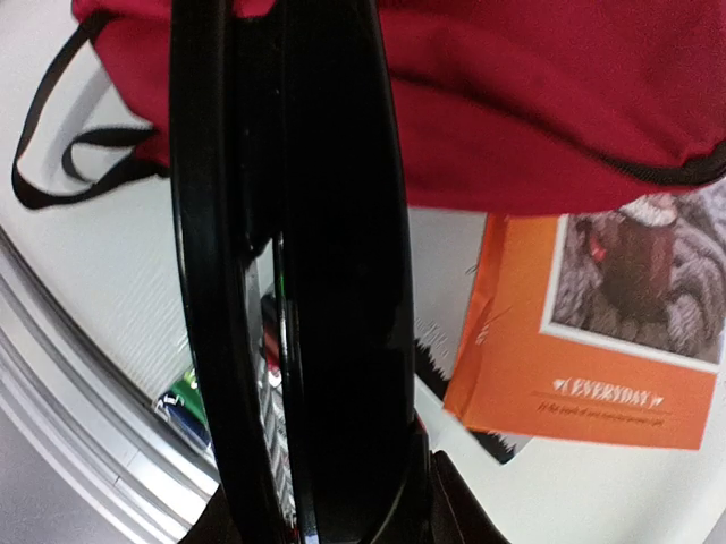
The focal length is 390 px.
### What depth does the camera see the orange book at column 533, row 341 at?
6.5 inches

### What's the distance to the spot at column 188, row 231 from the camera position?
2.3 inches

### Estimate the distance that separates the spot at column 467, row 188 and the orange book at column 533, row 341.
3.0 inches

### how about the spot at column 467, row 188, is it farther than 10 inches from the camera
No

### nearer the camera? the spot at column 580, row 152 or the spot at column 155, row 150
The spot at column 580, row 152

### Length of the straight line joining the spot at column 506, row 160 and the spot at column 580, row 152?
1.4 inches

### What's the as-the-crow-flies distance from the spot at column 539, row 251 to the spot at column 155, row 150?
8.7 inches

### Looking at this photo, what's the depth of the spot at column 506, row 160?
6.3 inches

